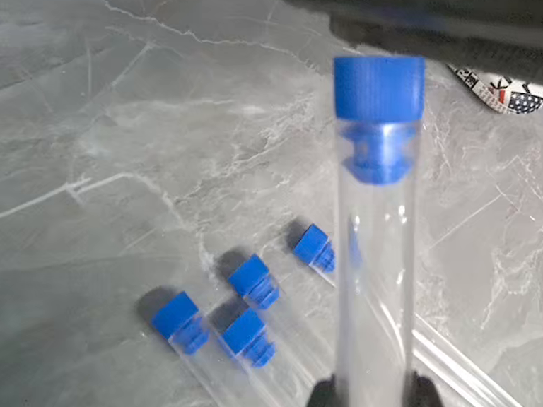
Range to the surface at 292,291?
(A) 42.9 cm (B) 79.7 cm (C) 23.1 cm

(C)

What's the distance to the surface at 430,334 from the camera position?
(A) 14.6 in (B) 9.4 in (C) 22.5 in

(B)

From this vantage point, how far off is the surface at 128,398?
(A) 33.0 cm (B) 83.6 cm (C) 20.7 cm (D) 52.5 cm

(C)

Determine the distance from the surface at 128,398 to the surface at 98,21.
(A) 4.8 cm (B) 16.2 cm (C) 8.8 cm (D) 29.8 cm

(B)

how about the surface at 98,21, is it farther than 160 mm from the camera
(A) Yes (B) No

(A)

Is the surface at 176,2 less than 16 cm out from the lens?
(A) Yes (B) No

(B)

